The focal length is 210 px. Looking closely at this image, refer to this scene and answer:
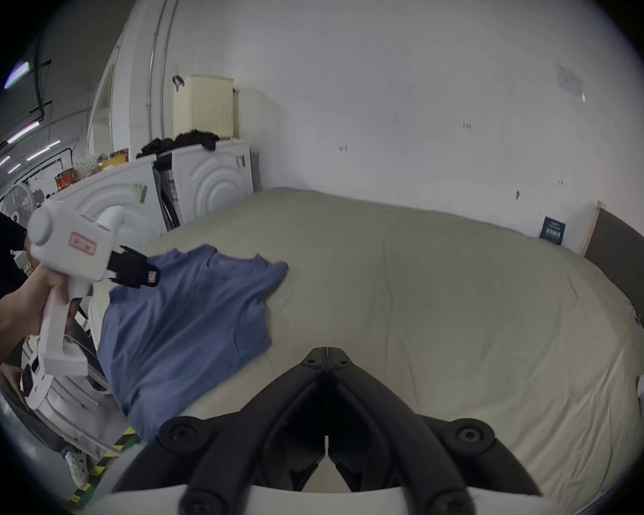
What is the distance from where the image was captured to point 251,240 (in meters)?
0.611

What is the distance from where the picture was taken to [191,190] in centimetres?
88.2

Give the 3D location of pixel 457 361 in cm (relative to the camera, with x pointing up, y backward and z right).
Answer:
(-15.9, -24.6, 20.5)

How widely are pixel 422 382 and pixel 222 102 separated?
1.651 meters

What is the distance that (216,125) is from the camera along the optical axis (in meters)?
1.070

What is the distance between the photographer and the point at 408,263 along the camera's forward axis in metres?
0.486

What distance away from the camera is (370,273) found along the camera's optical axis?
1.491ft

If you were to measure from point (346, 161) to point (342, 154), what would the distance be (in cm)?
4.7

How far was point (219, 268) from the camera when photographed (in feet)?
1.579

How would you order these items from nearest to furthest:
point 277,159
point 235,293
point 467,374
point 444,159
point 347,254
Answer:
point 467,374, point 235,293, point 347,254, point 444,159, point 277,159

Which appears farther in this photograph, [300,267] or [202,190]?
[202,190]

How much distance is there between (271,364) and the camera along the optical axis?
0.266 m

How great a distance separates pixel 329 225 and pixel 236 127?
4.091 feet

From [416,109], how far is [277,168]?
93.4 centimetres

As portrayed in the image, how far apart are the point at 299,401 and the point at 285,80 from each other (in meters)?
1.489

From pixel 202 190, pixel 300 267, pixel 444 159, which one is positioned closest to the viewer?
pixel 300 267

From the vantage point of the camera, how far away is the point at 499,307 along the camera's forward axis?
0.327 meters

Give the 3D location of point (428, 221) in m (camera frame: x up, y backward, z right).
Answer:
(0.148, -0.764, 0.432)

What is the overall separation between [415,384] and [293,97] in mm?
1426

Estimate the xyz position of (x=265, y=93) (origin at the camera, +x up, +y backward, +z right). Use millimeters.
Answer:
(1088, -1069, -384)

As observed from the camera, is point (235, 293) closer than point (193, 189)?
Yes

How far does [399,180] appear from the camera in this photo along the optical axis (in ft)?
3.281

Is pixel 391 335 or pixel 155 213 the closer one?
pixel 391 335
